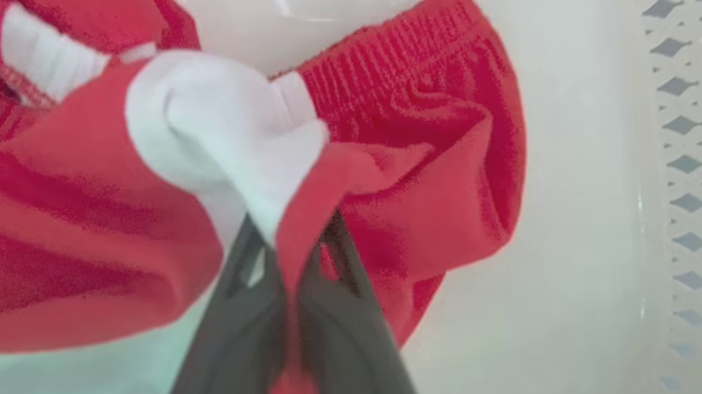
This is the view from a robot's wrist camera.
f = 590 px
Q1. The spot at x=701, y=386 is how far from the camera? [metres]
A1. About 0.167 m.

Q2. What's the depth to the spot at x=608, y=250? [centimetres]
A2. About 18.0 cm.

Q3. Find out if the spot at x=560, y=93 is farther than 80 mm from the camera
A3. Yes.

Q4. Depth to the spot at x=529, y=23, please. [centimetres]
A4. About 17.4 cm.

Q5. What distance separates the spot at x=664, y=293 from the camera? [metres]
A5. About 0.174 m.

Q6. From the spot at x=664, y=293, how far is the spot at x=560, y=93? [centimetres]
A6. About 6.2 cm.

